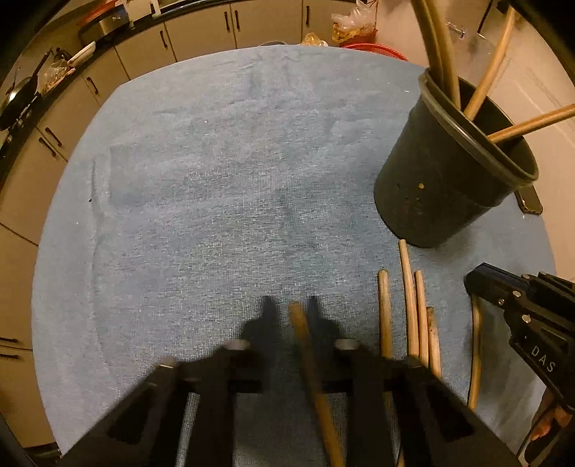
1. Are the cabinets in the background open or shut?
Shut
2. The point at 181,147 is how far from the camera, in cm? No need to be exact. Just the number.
16
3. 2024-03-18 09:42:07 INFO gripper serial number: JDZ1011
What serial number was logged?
JDZ1011
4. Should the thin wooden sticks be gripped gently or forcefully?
Gently
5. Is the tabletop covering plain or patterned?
Plain, with a woven texture
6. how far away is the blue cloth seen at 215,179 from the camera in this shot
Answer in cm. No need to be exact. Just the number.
15
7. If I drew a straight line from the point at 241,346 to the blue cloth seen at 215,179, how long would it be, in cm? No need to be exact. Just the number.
12
